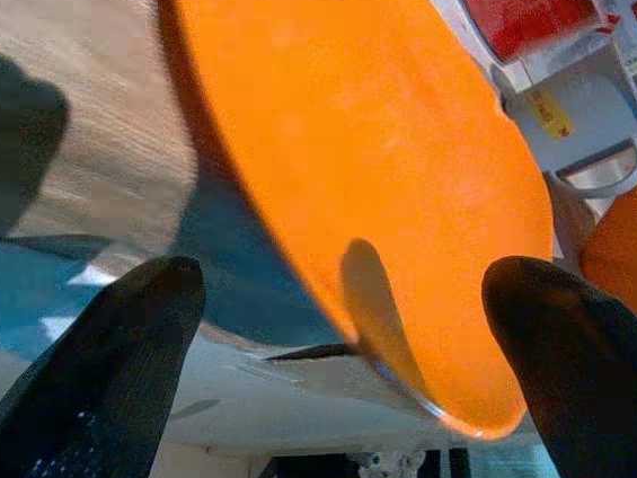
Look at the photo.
**Question:** Check if the point at (171, 102) is closer to camera than the point at (279, 115).
A: No
B: Yes
**Answer:** B: Yes

**Question:** Compare the depth of the point at (629, 232) and the point at (409, 398); which is closer to the camera?
A: the point at (409, 398)
B: the point at (629, 232)
**Answer:** A: the point at (409, 398)

**Question:** quick check: the point at (274, 1) or the point at (399, 470) closer to cam?
A: the point at (399, 470)
B: the point at (274, 1)
**Answer:** B: the point at (274, 1)

